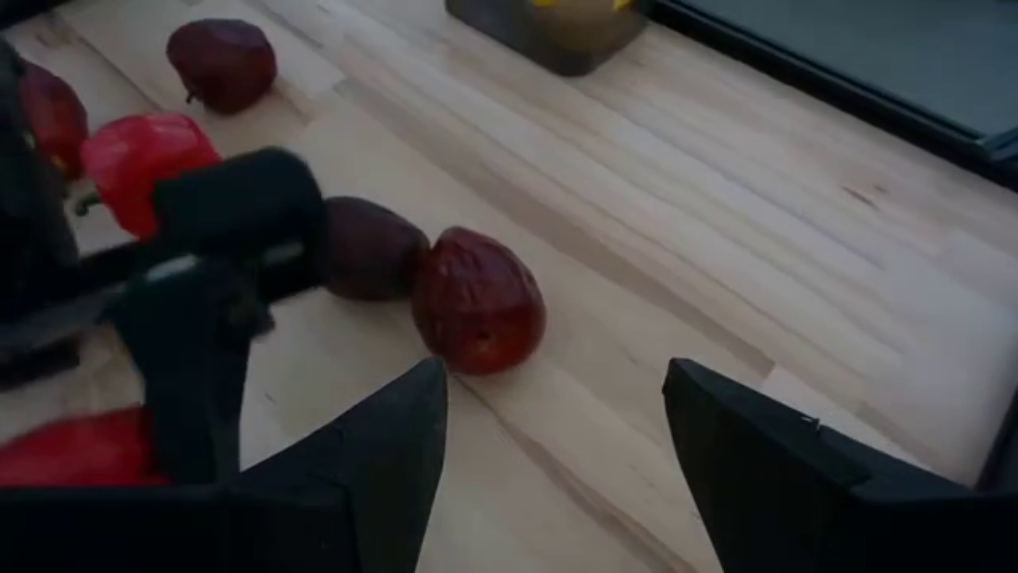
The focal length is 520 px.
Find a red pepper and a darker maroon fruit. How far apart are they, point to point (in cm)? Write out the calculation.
Red pepper: pixel (150, 145), depth ≈ 33.2 cm
Darker maroon fruit: pixel (379, 245), depth ≈ 30.8 cm
Offset in the image plane ≈ 17.0 cm
Depth offset = 33.2 - 30.8 = 2.4 cm
Total distance = sqrt(offset in the image plane^2 + depth offset^2) = sqrt(17.0^2 + 2.4^2) = 17.2 cm
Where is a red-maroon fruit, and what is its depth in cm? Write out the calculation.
Position in the image: (479, 303)
Edge pixels: (428, 258), (526, 356)
Size in pixels = sqrt((526 - 428)^2 + (356 - 258)^2) = 139 px
Actual size ≈ 7.7 cm
Distance = focal length * actual size / size in pixels = 520 * 7.7 / 139 = 28.8 cm
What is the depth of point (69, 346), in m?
0.32
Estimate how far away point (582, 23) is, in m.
0.41
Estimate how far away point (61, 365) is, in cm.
32.3
